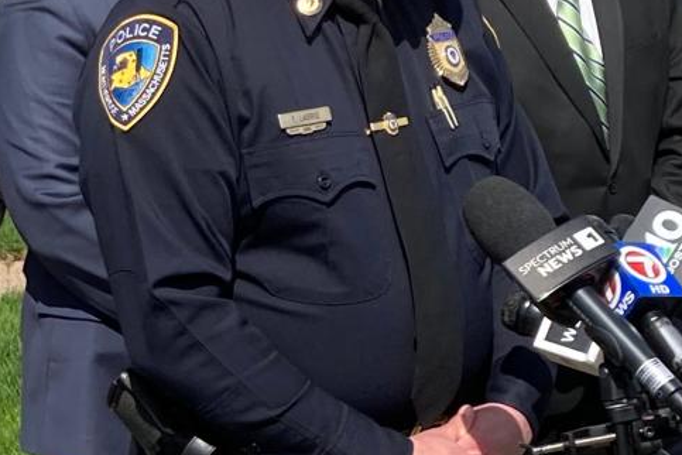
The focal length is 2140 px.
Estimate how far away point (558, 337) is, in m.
2.678
